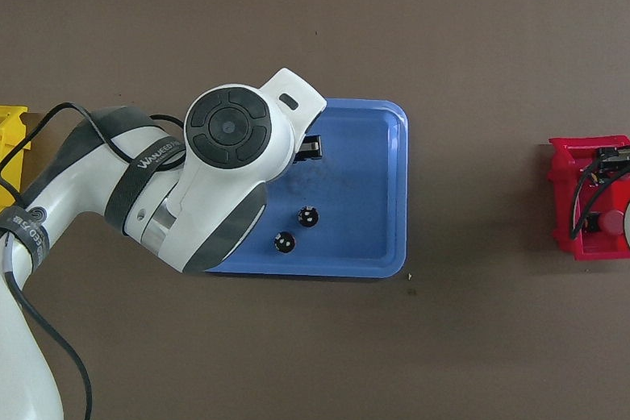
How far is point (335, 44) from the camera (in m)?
0.88
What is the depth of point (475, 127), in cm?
86.0
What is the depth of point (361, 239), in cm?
84.2
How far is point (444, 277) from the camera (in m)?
0.84
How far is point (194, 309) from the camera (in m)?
0.83
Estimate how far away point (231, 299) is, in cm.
83.7
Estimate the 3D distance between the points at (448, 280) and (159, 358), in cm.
44.9
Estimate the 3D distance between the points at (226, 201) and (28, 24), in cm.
61.1
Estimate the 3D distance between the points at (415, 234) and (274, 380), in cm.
30.2
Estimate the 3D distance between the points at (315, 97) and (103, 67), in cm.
44.1
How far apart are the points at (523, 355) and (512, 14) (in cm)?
52.7
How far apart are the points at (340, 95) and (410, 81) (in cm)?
11.4
